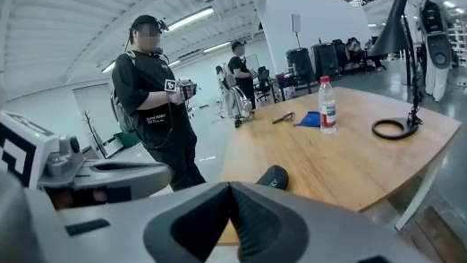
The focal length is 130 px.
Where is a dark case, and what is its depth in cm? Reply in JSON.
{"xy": [272, 178], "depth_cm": 30.9}
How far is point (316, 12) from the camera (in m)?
3.015
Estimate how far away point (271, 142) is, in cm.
58.0
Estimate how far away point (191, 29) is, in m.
3.398
